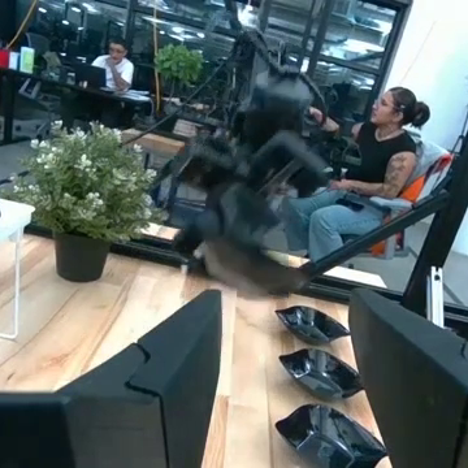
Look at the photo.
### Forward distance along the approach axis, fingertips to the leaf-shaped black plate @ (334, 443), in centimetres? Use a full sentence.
Counting only the direction the gripper points, the leaf-shaped black plate @ (334, 443) is ahead of the jaw tips by 21.7 centimetres.

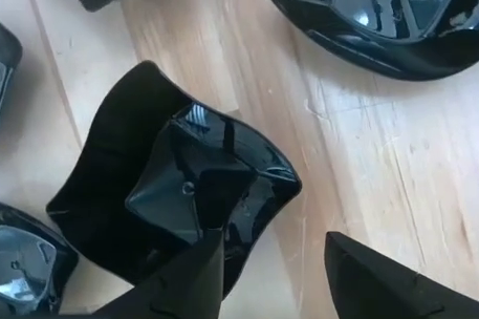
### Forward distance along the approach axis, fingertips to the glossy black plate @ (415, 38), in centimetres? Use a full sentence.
Counting only the direction the gripper points, the glossy black plate @ (415, 38) is ahead of the jaw tips by 5.5 centimetres.

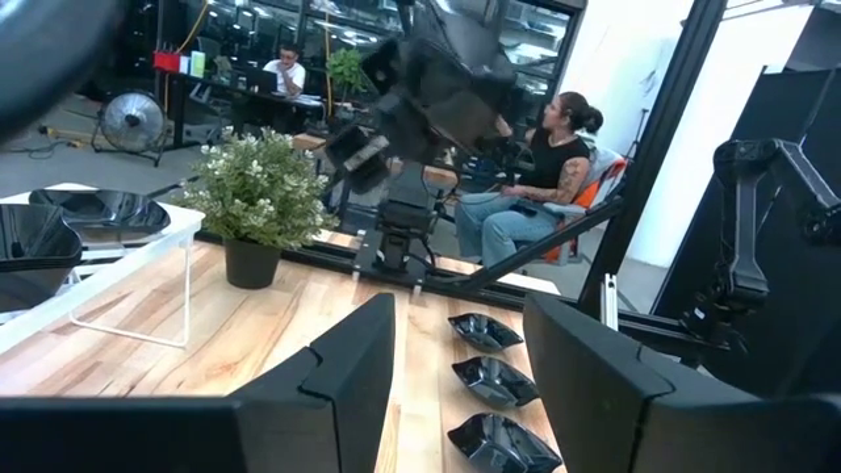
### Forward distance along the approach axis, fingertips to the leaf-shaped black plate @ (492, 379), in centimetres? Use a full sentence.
Counting only the direction the gripper points, the leaf-shaped black plate @ (492, 379) is ahead of the jaw tips by 32.9 centimetres.

